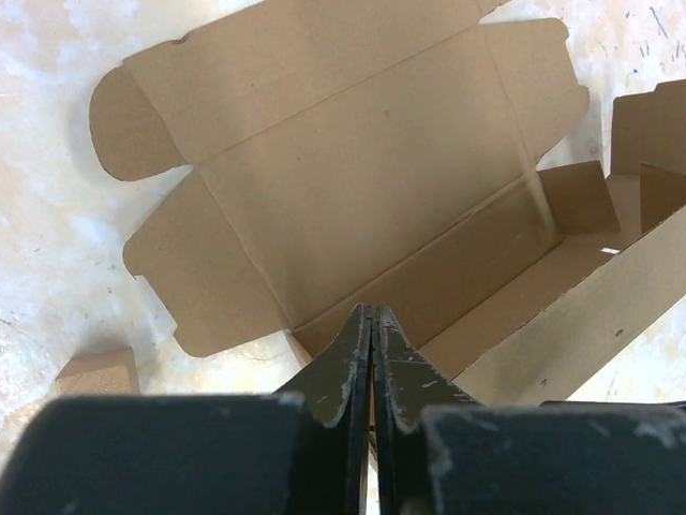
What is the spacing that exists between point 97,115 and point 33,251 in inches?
2.43

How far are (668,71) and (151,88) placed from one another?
327 millimetres

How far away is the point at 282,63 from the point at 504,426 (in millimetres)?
218

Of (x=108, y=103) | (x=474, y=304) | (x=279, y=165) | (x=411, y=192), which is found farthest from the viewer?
(x=474, y=304)

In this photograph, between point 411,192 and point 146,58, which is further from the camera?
point 411,192

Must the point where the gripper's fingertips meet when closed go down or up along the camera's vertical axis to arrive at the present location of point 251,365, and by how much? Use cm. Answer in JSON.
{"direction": "down", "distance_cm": 3.4}

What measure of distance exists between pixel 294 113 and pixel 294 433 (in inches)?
8.25

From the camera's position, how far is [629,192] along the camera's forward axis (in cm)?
27.3

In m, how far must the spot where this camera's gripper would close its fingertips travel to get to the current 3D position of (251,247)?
0.095

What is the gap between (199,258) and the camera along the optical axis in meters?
0.217

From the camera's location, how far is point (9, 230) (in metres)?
0.193

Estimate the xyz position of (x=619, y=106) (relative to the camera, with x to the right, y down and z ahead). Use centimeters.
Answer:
(17.5, -9.5, 28.0)

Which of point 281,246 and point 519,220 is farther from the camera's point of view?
point 519,220

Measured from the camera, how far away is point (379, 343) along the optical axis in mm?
109

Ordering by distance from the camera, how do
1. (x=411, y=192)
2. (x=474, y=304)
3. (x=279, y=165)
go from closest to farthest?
1. (x=279, y=165)
2. (x=411, y=192)
3. (x=474, y=304)

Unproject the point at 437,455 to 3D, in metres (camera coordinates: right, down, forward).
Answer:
(0.006, 0.013, 0.031)

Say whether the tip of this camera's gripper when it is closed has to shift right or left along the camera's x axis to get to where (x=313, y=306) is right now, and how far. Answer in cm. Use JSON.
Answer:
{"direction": "left", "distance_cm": 2.4}

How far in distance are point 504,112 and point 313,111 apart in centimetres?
11.4

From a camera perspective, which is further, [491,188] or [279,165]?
[491,188]

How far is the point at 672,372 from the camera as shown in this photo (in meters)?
0.337

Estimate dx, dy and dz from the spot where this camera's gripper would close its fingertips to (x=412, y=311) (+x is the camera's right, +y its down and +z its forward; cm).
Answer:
(2.9, 1.1, 10.9)

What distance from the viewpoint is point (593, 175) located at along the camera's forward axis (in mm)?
256

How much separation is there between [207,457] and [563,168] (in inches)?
11.01

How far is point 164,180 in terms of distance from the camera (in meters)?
0.209

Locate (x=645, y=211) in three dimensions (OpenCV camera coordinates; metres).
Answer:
(0.168, -0.025, 0.246)

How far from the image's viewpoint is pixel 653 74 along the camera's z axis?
11.75 inches

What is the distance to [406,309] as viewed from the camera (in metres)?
0.256
